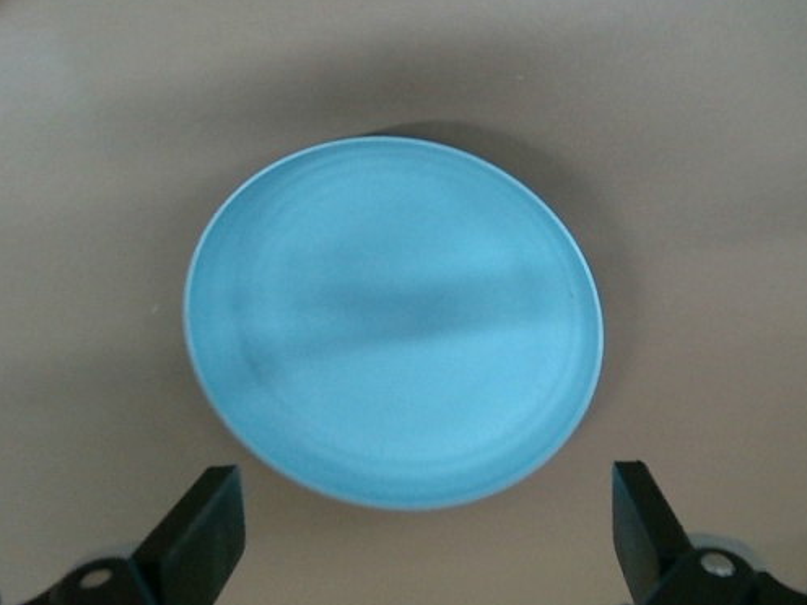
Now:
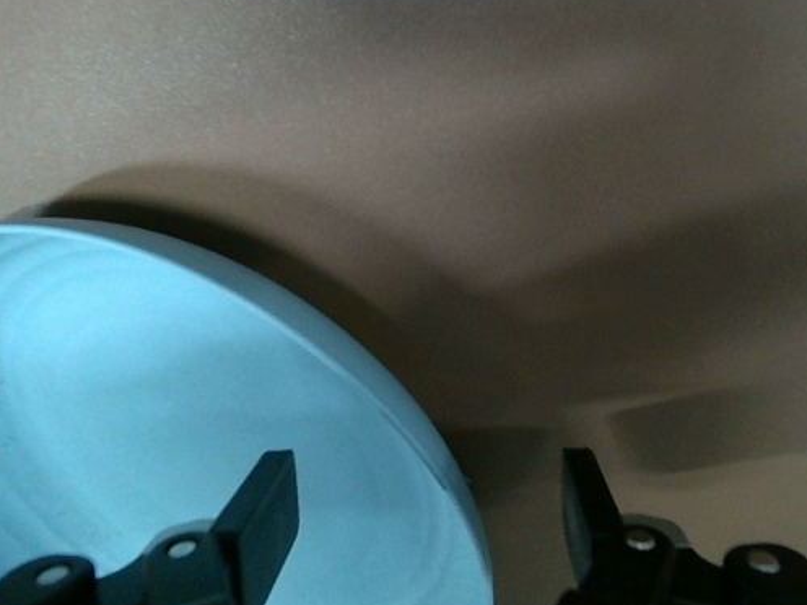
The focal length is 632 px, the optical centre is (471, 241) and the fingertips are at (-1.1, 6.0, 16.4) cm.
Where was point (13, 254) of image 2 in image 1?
[358, 158]
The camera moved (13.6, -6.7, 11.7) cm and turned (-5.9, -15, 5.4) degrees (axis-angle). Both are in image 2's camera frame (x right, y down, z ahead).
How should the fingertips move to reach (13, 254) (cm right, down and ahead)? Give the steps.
Same point in image 1: (358, 158)
Lens distortion: small
Corrected for the turn = (358, 158) rotated by (5.9, 15, -5.4) degrees = (514, 95)
Disparity in x = 514 − 13 = 501 px
Pixels from centre = 514 − 471 = 43 px
Depth = (focal length × move right − pixels from centre × move ahead) ÷ disparity = (632 × 13.6 − 43 × 11.7) ÷ 501 = (8595.2 − 503.1) ÷ 501 = 8092.1 ÷ 501 = 16.2 cm
Right of the camera ≈ -11.9 cm
Down from the camera ≈ 0.3 cm
From the fingertips = (right, down, depth) − fingertips = (-11.9, 0.3, 16.2) − (-1.1, 6.0, 16.4) = (-10.8, -5.7, -0.2) cm
If I closed now, would that point be between the fingertips? no
